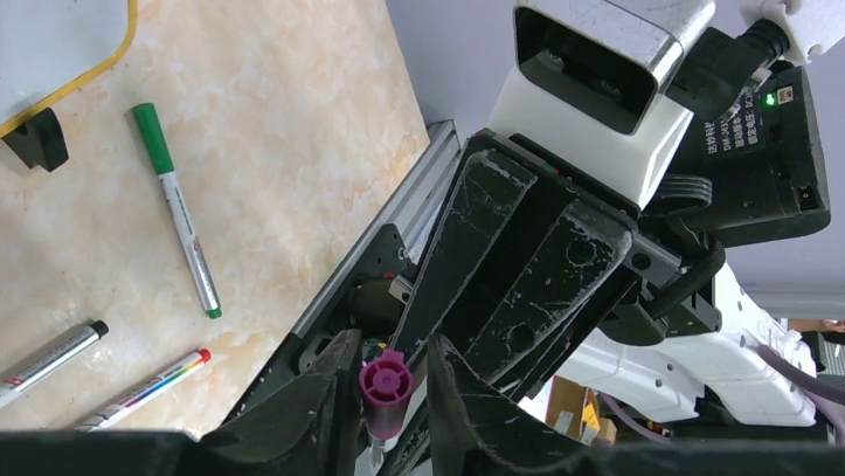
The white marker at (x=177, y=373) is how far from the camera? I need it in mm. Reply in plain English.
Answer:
The estimated depth of the white marker at (x=177, y=373) from the camera is 318 mm.
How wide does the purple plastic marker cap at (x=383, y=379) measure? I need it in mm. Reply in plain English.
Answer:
Width-wise, the purple plastic marker cap at (x=383, y=379) comes in at 11 mm.
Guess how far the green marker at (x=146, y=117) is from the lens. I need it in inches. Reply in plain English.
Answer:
The z-distance from the camera to the green marker at (x=146, y=117) is 11.7 in.
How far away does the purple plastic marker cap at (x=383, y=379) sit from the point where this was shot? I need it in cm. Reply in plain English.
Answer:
The range from the camera to the purple plastic marker cap at (x=383, y=379) is 11.6 cm.
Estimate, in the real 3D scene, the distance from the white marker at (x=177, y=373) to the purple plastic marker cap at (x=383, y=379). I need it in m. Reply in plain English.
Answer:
The real-world distance between the white marker at (x=177, y=373) and the purple plastic marker cap at (x=383, y=379) is approximately 0.244 m.
